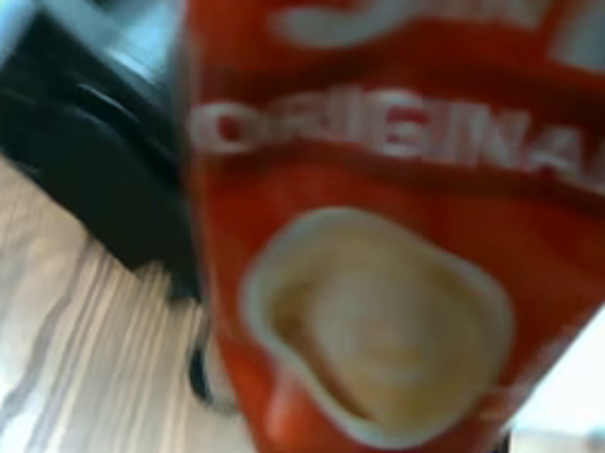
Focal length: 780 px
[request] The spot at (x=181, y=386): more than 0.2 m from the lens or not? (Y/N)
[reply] Y
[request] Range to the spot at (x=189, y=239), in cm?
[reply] approx. 21.7 cm
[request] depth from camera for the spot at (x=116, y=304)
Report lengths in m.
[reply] approx. 0.577 m
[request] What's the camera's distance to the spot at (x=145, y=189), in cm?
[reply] approx. 21.1 cm
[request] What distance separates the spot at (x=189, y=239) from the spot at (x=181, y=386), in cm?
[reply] approx. 32.8 cm
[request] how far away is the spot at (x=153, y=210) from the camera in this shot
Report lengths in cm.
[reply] approx. 21.5 cm
